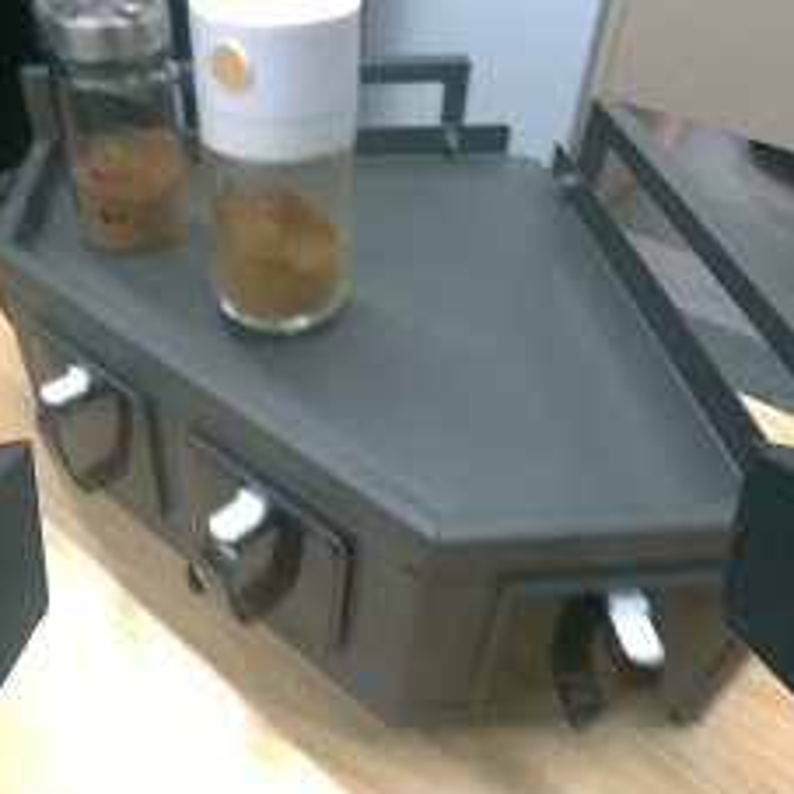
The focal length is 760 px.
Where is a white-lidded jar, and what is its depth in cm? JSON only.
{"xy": [274, 50], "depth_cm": 26.5}
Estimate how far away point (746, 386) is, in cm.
147.6
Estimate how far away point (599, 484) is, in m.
0.285
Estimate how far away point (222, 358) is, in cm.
33.1
